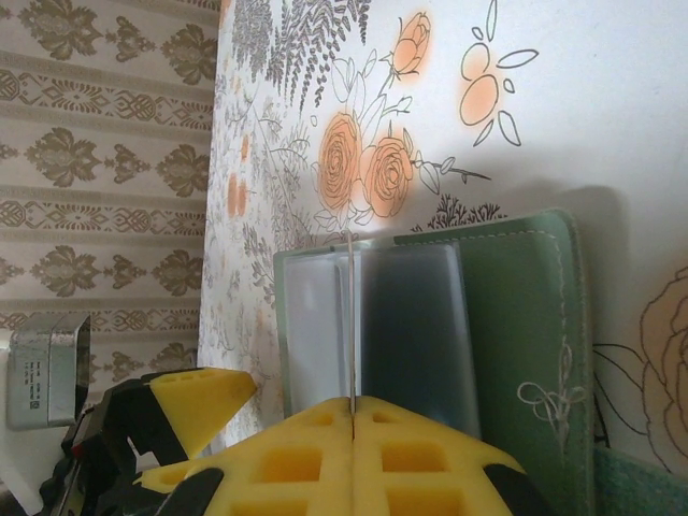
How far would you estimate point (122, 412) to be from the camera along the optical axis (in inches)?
9.77

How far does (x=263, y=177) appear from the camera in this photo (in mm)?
273

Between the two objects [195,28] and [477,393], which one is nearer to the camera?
[477,393]

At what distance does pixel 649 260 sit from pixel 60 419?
20.7 cm

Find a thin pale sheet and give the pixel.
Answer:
(352, 312)

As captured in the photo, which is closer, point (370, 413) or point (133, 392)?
point (370, 413)

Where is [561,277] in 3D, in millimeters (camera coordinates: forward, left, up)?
(77, -39, -4)

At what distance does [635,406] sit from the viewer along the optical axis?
67mm

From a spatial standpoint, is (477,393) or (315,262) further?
(315,262)

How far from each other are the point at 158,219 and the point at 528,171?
547 millimetres

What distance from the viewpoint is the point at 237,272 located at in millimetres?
339

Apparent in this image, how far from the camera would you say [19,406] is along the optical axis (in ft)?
0.546

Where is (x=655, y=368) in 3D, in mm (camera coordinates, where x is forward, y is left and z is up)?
(65, -48, -17)

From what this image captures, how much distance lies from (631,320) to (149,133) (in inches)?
22.03

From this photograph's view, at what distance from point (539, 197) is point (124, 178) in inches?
21.48

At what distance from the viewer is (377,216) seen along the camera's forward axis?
142 millimetres

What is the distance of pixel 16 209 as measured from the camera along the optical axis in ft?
1.582

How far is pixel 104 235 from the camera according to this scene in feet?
1.742
